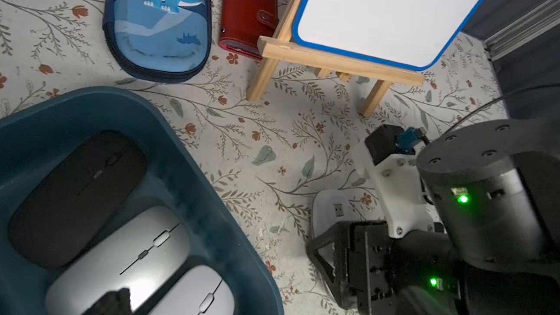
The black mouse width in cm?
Approximately 5.6 centimetres.
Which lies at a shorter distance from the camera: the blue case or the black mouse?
The black mouse.
